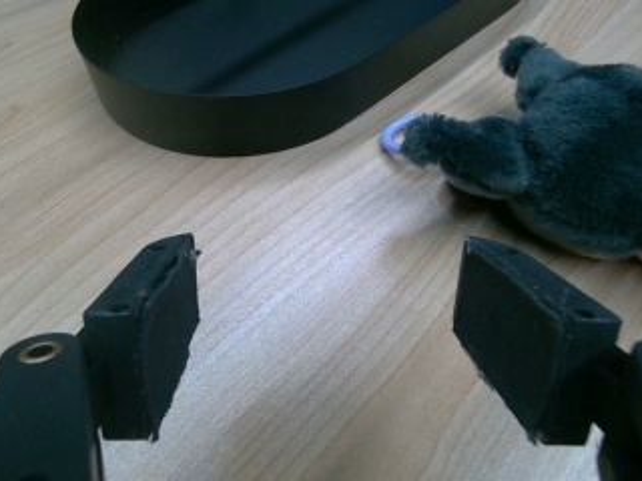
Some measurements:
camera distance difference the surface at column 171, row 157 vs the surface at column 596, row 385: 12cm
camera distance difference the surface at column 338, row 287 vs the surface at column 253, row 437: 3cm
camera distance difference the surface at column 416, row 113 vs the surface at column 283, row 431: 8cm
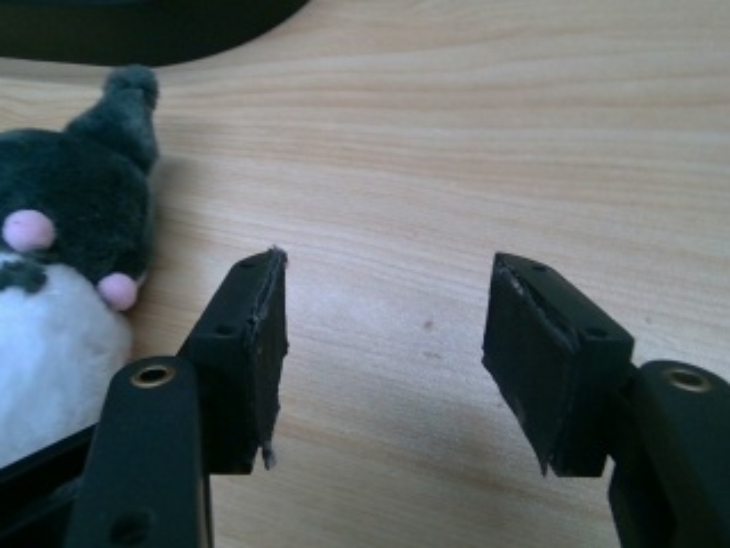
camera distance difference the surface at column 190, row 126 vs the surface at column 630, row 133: 3cm
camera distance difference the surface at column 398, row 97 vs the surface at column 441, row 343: 6cm
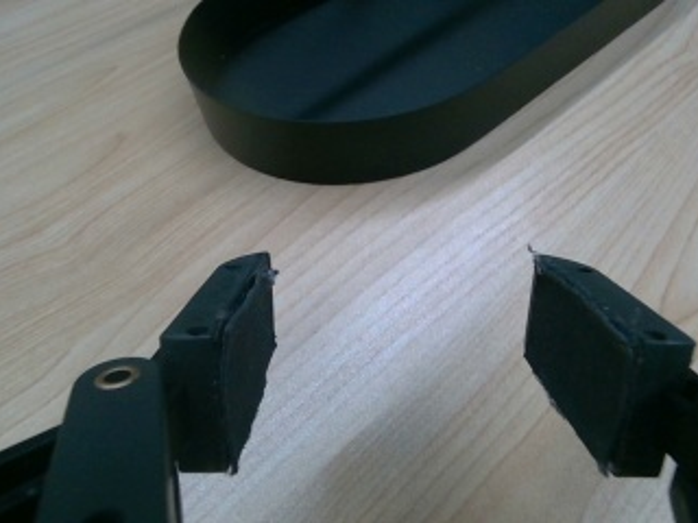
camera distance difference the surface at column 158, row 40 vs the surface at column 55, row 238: 9cm
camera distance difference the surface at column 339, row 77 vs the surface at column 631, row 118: 3cm
